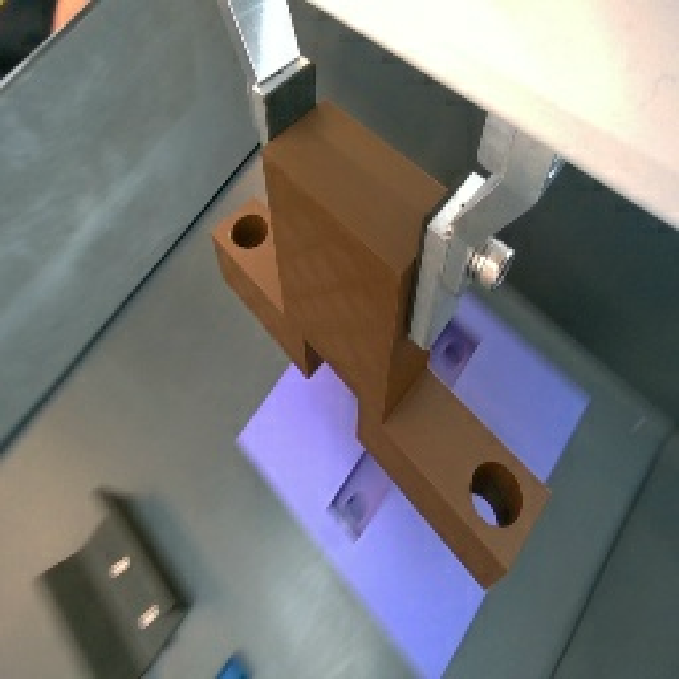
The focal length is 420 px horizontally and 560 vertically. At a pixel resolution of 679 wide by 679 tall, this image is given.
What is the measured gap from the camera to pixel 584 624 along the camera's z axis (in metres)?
0.36

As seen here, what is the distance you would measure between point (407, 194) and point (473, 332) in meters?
0.30

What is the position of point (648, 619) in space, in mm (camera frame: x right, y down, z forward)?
(251, 167, 327)

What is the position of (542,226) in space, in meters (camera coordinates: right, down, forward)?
(0.206, -0.083, 0.403)

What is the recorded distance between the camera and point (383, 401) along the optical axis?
0.510 feet

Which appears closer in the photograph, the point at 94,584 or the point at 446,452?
the point at 446,452

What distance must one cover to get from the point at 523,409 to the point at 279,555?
0.836ft

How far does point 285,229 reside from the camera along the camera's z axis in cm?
15.0

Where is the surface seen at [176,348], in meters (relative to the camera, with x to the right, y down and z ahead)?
(-0.185, 0.009, 0.491)

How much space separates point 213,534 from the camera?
1.384ft

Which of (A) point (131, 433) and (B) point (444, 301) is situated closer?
(B) point (444, 301)

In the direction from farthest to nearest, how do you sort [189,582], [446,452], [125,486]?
[125,486] → [189,582] → [446,452]

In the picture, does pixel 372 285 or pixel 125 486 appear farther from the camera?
pixel 125 486

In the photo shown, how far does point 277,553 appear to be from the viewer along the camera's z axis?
1.345 ft

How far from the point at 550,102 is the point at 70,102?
552mm

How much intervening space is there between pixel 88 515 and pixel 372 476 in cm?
30.8

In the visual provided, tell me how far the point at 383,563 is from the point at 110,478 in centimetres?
30.7

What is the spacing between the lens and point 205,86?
52.9cm

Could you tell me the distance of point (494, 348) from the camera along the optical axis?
0.39 meters

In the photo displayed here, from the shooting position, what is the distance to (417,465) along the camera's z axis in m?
0.16

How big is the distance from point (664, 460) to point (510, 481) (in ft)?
1.10

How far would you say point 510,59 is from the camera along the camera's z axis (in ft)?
0.22

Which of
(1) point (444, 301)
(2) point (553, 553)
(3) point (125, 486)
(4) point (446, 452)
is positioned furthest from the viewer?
(3) point (125, 486)
